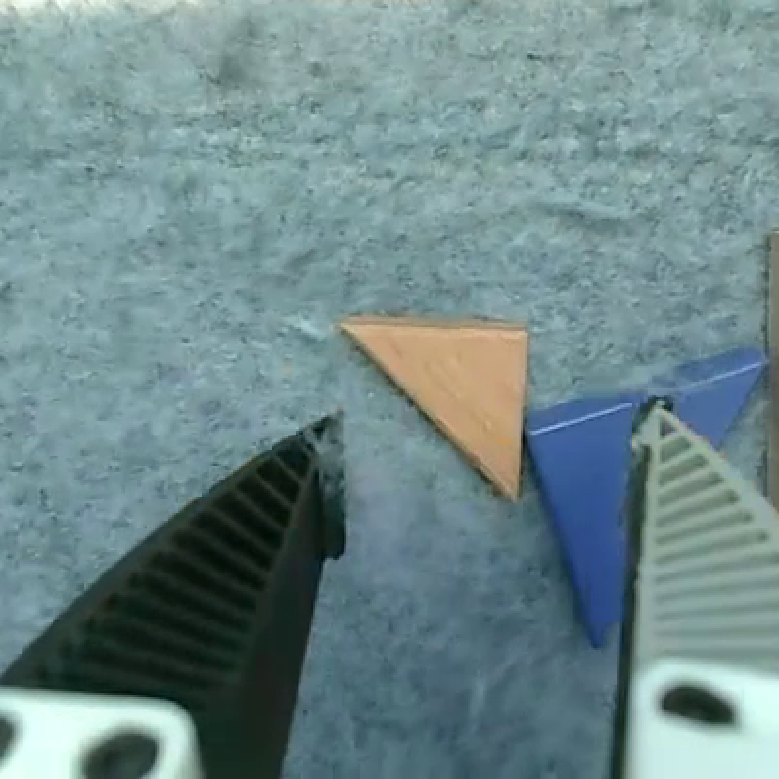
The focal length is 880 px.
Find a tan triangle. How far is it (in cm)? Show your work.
Pixel: (458, 388)
Opposite edges: (424, 414), (517, 324)
Size in the image = sqrt((517 - 424)**2 + (414 - 324)**2) = 129 px
Actual size ~ 2.4 cm
Depth = focal length * actual size / size in the image = 880 * 2.4 / 129 = 16.4 cm
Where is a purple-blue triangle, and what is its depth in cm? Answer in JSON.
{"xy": [603, 474], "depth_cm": 16.3}
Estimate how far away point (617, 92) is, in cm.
16.0
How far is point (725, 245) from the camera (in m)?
0.164
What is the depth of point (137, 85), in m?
0.161
